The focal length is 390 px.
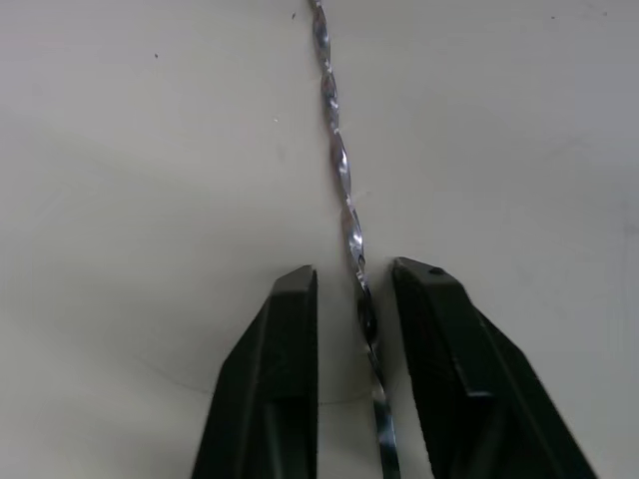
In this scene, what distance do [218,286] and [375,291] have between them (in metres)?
0.040

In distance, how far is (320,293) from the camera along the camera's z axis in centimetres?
9.8

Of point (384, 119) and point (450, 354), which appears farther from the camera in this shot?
point (384, 119)

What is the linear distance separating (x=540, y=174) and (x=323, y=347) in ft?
0.230

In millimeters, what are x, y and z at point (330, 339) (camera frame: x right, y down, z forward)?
(3, 25, 95)

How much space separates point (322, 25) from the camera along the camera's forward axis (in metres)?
0.111

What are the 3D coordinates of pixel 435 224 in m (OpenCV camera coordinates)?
(0.030, -0.003, 0.098)

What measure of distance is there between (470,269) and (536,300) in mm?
17

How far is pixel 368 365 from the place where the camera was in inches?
3.60

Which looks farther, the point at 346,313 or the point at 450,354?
the point at 346,313

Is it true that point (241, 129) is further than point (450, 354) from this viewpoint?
Yes

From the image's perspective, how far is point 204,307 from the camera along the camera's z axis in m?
0.099

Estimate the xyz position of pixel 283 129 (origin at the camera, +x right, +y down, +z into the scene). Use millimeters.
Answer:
(-10, -29, 107)

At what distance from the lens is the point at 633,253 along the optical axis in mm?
93

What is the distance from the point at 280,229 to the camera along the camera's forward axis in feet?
0.333

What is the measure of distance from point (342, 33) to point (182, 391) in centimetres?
10.5

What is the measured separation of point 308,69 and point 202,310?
0.235 feet

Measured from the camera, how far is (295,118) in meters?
0.107

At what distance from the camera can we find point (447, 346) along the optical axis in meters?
0.064

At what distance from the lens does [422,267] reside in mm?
90
